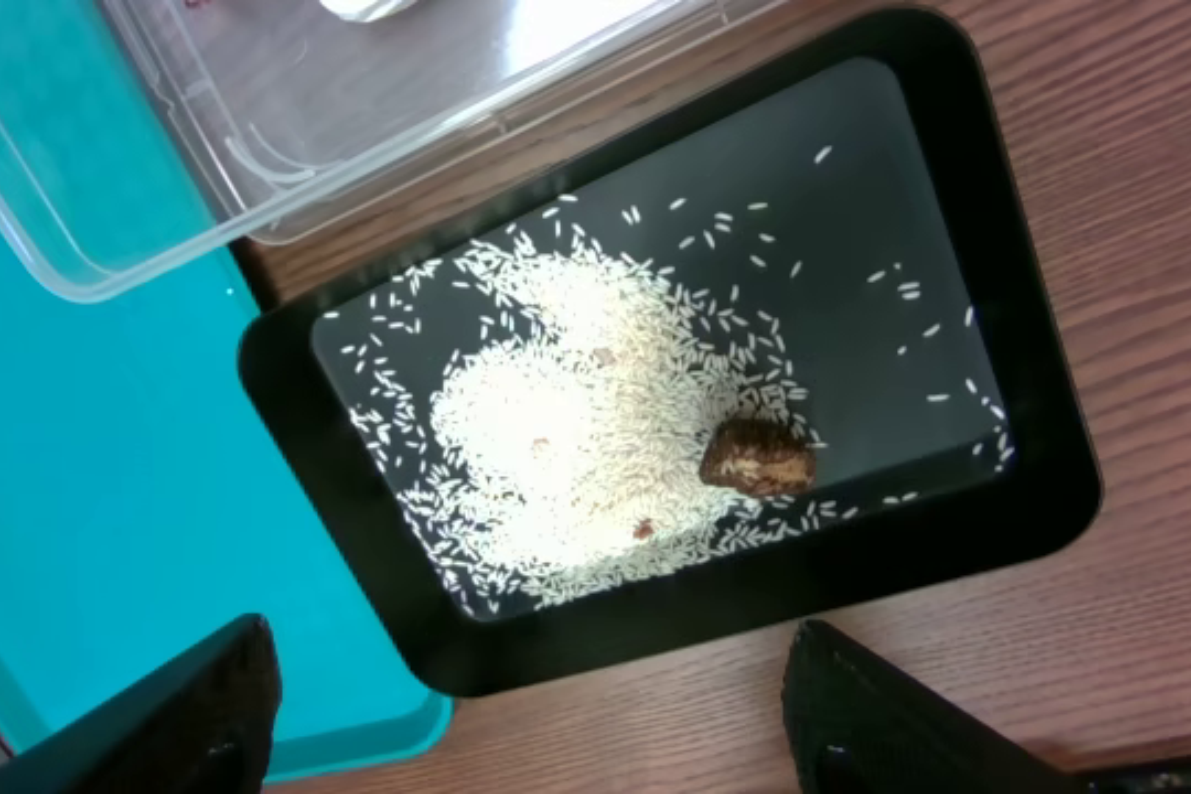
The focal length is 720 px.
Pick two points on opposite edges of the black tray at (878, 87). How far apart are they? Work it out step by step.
Real span ≈ 27.4 cm
Edge pixels: (357, 576), (1031, 248)
Span in pixels = √((1031 - 357)² + (576 - 248)²) = 750 px
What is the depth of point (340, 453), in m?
0.320
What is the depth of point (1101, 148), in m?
0.232
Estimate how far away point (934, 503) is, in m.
0.279
